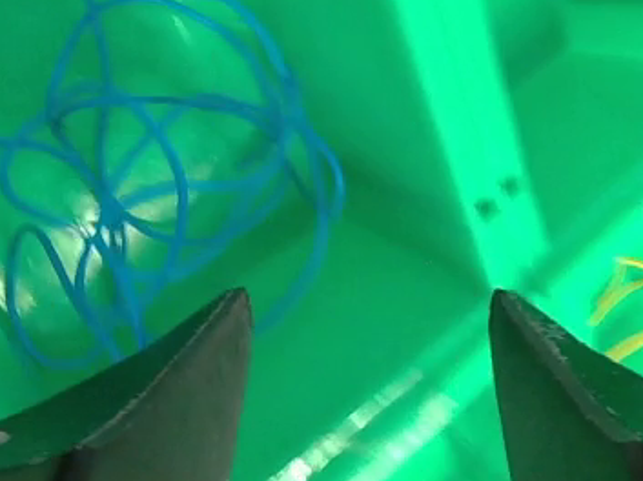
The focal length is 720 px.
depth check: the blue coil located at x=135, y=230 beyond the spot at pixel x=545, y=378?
Yes

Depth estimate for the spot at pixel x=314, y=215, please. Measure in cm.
~23.1 cm

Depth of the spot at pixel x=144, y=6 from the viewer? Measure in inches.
~7.5 in

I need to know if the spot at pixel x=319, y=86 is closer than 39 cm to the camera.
Yes

